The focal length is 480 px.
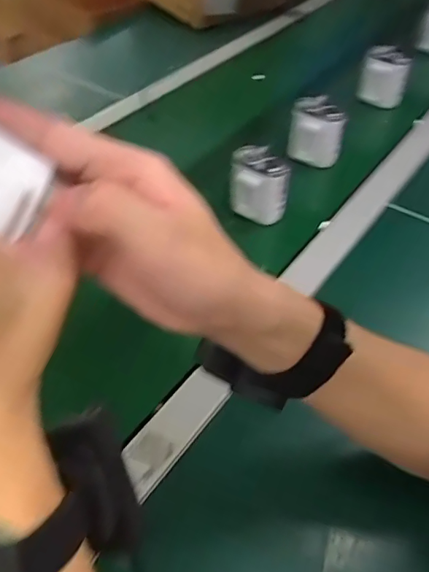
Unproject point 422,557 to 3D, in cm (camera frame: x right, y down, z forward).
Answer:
(15.7, 20.6, 37.8)

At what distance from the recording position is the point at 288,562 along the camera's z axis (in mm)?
384

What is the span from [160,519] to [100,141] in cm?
31.1

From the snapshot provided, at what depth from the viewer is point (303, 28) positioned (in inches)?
43.42

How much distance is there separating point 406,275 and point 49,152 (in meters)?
0.536

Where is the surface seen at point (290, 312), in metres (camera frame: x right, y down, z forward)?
(0.039, 0.014, 0.252)

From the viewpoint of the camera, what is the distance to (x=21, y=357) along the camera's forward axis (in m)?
0.186

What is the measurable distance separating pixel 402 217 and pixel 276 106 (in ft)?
1.595

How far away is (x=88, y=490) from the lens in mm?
215

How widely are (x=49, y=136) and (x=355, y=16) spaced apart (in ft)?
3.835

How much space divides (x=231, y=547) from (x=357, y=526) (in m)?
0.102

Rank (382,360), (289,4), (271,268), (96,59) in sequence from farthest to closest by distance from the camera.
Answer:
(289,4) > (96,59) > (271,268) > (382,360)

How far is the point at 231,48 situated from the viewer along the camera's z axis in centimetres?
100.9

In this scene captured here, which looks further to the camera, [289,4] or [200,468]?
[289,4]

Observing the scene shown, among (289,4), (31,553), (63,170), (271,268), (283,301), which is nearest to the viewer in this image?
(31,553)

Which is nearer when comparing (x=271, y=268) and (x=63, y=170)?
(x=63, y=170)

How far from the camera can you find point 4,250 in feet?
0.592

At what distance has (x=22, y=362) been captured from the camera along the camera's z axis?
187 millimetres

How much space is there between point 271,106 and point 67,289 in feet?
2.931

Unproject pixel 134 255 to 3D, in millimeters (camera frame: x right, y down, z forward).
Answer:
(-35, -13, 205)

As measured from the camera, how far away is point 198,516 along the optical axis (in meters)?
0.400

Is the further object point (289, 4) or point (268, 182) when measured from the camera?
point (289, 4)

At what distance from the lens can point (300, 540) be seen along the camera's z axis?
392mm
